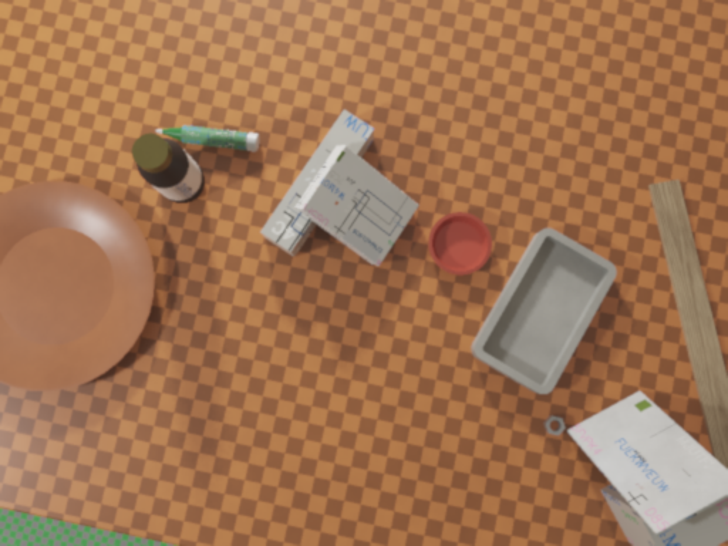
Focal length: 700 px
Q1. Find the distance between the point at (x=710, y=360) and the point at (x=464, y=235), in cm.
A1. 25.7 cm

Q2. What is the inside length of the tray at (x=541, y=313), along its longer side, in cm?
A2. 12.4 cm

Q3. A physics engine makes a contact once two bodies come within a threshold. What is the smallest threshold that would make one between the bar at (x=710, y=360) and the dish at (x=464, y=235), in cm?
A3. 16.3 cm

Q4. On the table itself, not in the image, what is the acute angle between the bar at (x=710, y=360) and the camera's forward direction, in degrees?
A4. 10 deg

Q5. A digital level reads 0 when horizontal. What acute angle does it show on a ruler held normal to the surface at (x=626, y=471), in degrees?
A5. 34 deg

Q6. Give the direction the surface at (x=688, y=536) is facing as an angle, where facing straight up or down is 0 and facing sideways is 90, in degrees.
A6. 0 deg

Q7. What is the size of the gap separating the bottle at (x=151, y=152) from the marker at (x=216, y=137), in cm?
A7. 1.5 cm

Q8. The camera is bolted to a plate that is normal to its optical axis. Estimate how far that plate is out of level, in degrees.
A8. 7 deg

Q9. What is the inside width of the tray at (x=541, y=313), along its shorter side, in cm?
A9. 6.6 cm

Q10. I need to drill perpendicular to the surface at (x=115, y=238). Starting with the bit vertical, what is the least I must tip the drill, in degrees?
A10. 18 deg

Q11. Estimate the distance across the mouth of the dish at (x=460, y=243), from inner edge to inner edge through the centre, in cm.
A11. 5.2 cm

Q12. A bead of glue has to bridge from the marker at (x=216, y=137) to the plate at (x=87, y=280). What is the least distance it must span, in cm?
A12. 7.7 cm

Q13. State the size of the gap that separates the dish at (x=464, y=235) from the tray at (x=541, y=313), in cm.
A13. 2.8 cm

